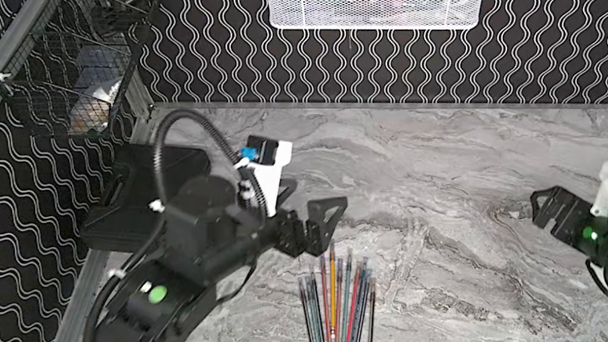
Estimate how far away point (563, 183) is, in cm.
109.4
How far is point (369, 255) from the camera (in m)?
0.979
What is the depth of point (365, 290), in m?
0.928
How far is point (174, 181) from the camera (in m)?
1.030
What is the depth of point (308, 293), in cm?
92.6
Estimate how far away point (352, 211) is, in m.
1.052
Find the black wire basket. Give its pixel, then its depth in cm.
(69, 69), 95.4 cm
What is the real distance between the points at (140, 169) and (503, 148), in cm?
79.3
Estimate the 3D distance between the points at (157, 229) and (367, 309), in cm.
49.3
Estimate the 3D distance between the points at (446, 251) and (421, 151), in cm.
25.7
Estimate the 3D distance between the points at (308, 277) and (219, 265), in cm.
41.6
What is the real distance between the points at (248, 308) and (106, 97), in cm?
44.1
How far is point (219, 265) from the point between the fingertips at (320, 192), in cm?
18.8
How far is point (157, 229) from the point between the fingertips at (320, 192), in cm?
23.6
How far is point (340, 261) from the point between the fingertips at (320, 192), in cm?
31.3
